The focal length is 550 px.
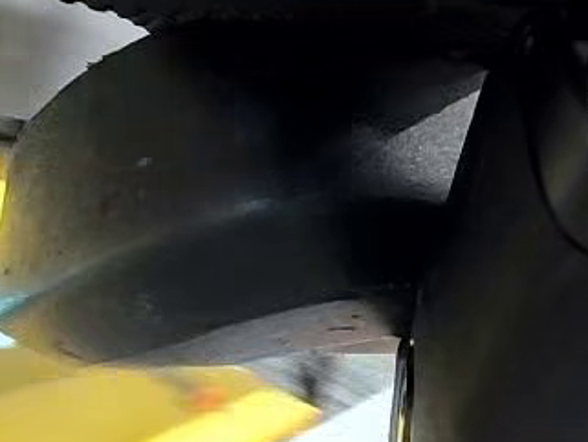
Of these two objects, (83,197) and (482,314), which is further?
(83,197)

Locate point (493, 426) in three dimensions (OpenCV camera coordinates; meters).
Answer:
(0.030, 0.030, 0.082)

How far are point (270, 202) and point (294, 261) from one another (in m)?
0.011

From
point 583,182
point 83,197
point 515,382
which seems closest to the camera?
point 583,182

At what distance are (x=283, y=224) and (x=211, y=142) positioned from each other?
1.7 cm

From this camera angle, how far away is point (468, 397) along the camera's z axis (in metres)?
0.081

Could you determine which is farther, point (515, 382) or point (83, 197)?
point (83, 197)

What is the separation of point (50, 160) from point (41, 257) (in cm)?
1.8

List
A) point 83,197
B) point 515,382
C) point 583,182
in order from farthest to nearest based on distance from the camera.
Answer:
point 83,197 > point 515,382 > point 583,182

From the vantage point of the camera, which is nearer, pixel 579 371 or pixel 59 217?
pixel 579 371

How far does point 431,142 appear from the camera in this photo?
0.082 metres

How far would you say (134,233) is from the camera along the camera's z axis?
96 mm

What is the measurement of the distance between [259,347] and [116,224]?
1.42 inches

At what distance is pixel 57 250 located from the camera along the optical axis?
0.347 feet

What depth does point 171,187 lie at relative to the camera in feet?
0.302

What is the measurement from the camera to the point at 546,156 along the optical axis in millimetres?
58

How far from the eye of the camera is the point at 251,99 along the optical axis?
86 mm

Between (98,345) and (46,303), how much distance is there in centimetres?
1.3

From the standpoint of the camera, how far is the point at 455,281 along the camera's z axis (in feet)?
0.254

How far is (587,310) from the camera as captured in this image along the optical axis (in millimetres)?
64

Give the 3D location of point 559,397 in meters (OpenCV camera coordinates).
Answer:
(0.037, 0.025, 0.075)

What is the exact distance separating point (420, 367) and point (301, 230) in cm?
2.9

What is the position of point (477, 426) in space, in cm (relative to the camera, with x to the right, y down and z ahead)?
(2.8, 3.1, 8.4)
